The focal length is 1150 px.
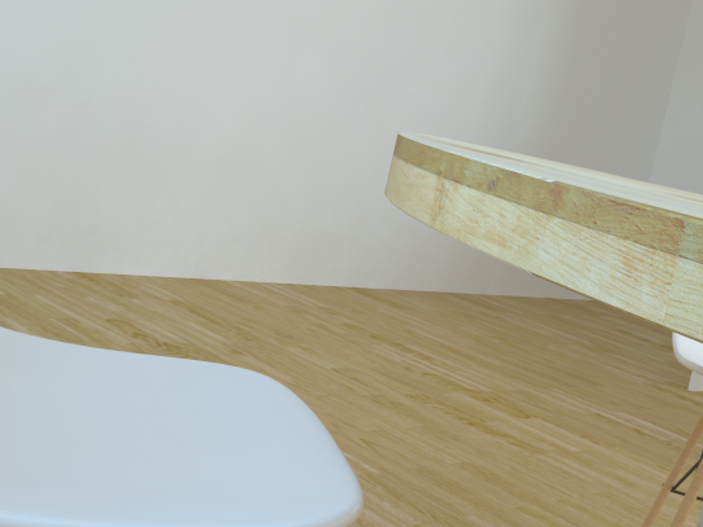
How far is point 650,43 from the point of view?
567 centimetres

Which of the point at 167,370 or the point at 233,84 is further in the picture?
the point at 233,84

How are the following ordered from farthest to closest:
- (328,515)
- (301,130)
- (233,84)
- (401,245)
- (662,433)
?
(401,245) → (301,130) → (233,84) → (662,433) → (328,515)

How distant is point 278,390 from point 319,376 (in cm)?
207

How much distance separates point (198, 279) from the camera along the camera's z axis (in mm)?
4121

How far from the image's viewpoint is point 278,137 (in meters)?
4.20

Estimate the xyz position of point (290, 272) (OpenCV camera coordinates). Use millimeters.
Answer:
(-230, 33, 4416)

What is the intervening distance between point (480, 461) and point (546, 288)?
3011 millimetres

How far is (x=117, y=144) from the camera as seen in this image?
148 inches

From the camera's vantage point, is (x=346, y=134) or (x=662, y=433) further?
(x=346, y=134)

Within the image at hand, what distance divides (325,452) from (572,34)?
4.58 m

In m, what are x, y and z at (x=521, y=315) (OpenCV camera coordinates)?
(0.73, 0.22, 4.89)

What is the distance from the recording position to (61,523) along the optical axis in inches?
27.4

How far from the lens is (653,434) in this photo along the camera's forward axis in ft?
10.7

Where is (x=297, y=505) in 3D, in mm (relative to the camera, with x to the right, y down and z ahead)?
(-36, 164, 799)

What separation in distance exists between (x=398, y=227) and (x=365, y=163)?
36 cm

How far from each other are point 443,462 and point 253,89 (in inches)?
74.9

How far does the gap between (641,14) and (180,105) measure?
271 centimetres

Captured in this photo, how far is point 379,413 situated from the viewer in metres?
2.88

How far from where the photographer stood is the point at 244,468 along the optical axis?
89 centimetres

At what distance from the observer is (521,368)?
149 inches

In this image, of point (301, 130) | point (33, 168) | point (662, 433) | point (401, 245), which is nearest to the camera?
point (662, 433)

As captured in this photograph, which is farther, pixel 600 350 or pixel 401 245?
pixel 401 245
